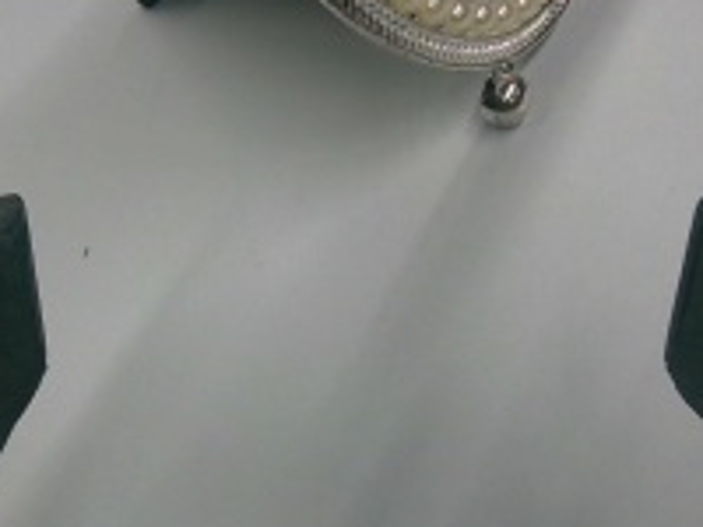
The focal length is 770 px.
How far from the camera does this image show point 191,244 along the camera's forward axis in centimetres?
18.0

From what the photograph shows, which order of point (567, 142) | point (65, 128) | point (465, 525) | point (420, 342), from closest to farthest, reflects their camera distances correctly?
point (465, 525)
point (420, 342)
point (567, 142)
point (65, 128)

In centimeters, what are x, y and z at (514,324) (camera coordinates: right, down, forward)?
(3.2, 1.2, 15.5)

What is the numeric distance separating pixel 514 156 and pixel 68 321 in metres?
0.110

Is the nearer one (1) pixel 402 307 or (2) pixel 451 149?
(1) pixel 402 307

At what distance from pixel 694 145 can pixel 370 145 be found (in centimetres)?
7.2

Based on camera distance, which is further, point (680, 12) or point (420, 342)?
point (680, 12)

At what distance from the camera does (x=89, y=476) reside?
0.152m

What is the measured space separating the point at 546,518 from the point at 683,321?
0.052m

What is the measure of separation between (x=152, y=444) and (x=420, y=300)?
0.063m

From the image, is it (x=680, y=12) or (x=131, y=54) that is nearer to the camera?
(x=680, y=12)

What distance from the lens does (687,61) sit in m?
0.185

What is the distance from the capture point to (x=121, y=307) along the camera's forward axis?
17.4cm

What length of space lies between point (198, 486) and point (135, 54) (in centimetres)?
13.4

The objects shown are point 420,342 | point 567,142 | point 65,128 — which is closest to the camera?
point 420,342

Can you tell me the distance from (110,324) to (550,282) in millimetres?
97

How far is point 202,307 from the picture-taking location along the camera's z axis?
0.170 m

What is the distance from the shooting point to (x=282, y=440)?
14.9 centimetres

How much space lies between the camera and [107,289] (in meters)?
0.177

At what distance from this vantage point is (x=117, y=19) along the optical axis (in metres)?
0.234

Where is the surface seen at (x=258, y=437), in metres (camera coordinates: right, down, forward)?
(-0.019, 0.035, 0.150)

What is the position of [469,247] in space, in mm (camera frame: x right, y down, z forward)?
(25, -3, 167)

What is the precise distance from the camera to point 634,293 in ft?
0.507
